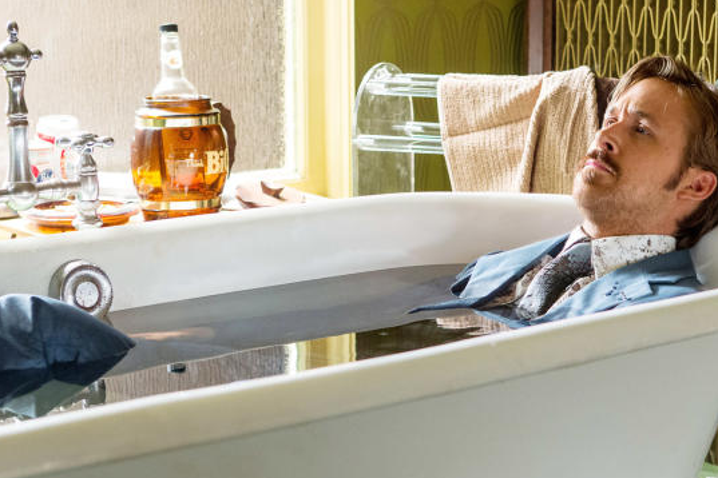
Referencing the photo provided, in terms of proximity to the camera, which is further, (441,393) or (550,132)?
(550,132)

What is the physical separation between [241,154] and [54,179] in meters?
0.90

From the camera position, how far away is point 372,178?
2.91m

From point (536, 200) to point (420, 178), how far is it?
1070 mm

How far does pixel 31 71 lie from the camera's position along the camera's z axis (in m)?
2.96

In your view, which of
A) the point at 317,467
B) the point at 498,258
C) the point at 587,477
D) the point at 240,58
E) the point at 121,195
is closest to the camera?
the point at 317,467

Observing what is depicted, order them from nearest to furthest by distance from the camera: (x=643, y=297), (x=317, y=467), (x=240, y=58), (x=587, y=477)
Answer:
(x=317, y=467)
(x=587, y=477)
(x=643, y=297)
(x=240, y=58)

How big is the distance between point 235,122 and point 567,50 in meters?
0.80

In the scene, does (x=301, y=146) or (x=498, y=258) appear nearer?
(x=498, y=258)

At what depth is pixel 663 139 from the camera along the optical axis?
81.0 inches

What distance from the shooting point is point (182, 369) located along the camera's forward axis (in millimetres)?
1876

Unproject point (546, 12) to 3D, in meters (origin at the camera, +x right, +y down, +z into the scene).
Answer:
(0.45, -0.54, 3.32)

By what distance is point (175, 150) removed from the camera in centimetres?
242

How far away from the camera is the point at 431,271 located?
7.84 ft

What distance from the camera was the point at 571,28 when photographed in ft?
10.7

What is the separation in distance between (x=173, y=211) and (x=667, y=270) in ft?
2.91

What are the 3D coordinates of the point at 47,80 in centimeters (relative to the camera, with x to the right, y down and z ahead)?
(-65, -33, 297)

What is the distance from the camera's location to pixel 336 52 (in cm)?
334

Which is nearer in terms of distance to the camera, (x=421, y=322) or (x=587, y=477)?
(x=587, y=477)

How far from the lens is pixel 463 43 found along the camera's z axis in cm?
344

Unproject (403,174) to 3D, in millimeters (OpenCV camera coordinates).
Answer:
(93, -135, 2932)

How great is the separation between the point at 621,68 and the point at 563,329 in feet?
5.90

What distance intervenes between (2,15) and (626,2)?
4.38 feet
